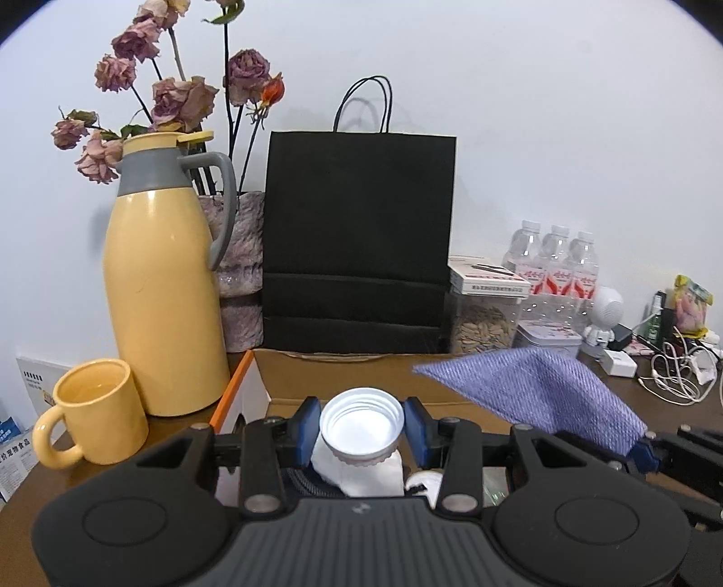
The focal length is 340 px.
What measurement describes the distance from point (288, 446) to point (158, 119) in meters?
0.401

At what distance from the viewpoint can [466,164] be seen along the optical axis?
486mm

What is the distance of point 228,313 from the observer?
46.9cm

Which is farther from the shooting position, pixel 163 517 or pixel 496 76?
pixel 496 76

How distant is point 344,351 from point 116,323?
0.309 meters

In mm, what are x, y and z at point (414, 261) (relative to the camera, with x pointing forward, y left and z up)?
(435, -69, 85)

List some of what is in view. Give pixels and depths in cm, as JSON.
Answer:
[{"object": "white plastic lid", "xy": [362, 423], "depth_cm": 14.3}, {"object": "yellow thermos jug", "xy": [163, 290], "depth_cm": 29.3}, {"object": "open cardboard box", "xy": [362, 374], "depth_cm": 37.1}]

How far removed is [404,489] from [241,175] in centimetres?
50.1

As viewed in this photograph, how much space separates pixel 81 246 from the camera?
1.750 feet

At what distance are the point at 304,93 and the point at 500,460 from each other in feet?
1.848

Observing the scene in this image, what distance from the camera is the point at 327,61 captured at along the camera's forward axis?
42.0 centimetres

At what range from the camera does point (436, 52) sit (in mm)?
409

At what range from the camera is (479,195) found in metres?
0.505

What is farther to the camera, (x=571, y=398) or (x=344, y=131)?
(x=344, y=131)

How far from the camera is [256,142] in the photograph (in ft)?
1.546

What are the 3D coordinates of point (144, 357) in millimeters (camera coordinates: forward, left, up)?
(302, 232, -33)

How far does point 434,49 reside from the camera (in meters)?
0.407

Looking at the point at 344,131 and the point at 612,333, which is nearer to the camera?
the point at 344,131
